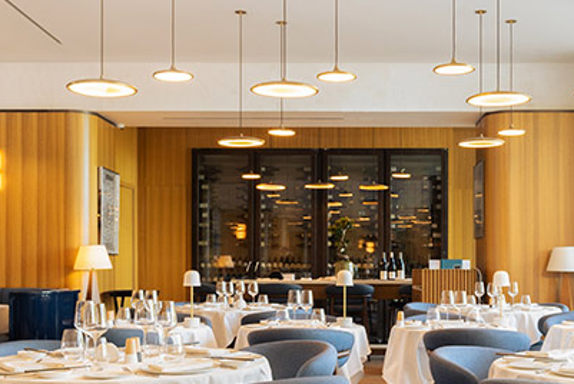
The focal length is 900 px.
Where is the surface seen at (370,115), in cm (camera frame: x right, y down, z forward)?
(109, -98, 1181)

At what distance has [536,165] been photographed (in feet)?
36.5

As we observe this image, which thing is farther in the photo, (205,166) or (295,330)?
(205,166)

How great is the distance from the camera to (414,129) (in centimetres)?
1542

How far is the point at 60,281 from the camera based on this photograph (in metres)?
11.3

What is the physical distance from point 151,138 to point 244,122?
10.5 feet

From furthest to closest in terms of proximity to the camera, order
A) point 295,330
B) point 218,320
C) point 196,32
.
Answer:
point 196,32 > point 218,320 > point 295,330

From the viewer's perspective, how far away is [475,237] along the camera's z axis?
41.6 ft

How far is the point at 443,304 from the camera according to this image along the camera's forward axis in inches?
324

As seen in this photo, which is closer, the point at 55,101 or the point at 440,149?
the point at 55,101

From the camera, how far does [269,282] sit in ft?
43.3

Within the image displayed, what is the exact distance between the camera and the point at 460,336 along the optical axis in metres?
5.40

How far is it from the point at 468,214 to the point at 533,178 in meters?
4.19

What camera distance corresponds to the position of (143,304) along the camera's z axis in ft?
17.1

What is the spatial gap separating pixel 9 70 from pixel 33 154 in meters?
1.10

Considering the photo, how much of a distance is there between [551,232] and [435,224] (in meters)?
4.24

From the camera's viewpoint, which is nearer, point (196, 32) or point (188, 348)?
point (188, 348)

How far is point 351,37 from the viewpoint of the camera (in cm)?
1019

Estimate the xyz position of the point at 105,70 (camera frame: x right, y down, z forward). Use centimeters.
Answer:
(-226, -148, 1147)

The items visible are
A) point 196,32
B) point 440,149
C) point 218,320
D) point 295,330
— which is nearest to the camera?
point 295,330

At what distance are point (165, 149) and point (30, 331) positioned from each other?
260 inches

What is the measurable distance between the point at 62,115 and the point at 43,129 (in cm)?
30

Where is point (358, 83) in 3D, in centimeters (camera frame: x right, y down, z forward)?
(91, -134, 1146)
